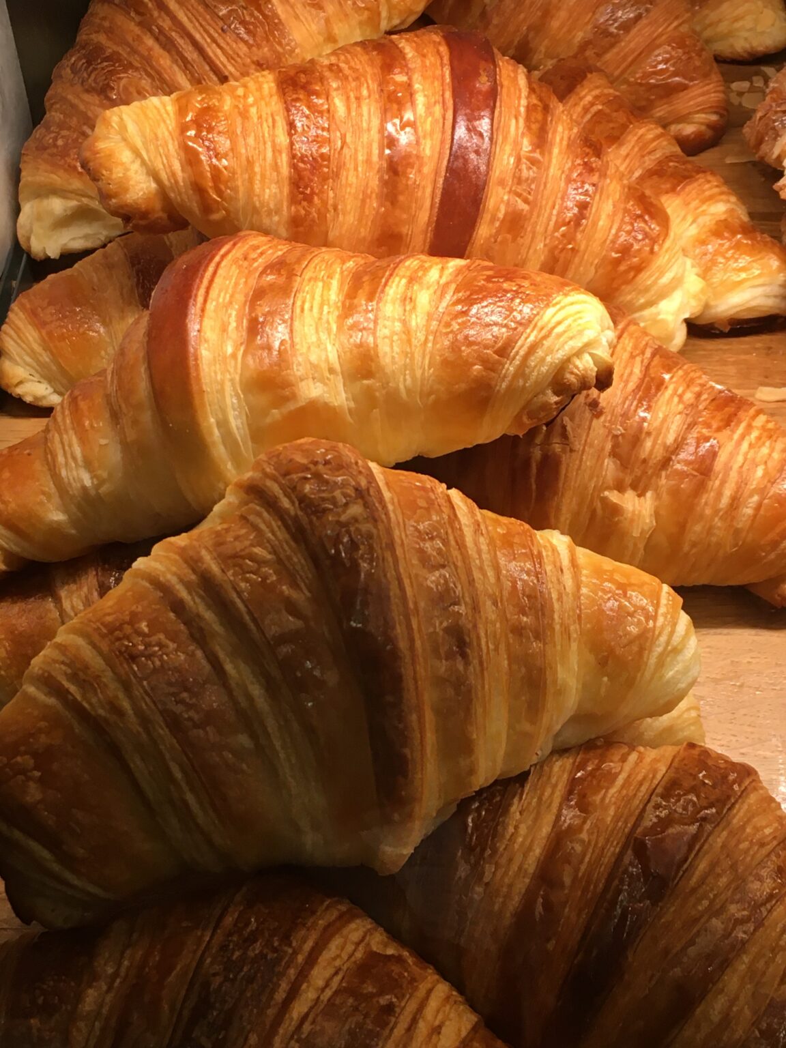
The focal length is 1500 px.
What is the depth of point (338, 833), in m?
0.32
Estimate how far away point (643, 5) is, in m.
0.46
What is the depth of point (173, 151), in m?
0.37
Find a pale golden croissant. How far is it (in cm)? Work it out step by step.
Pixel: (402, 171)
Endpoints: (99, 121), (666, 217)
Size in the image = sqrt((666 - 99)^2 + (217 - 121)^2) = 575 px
Actual size: about 14.5 cm
Depth = focal length * actual size / size in the image = 1500 * 14.5 / 575 = 37.8 cm
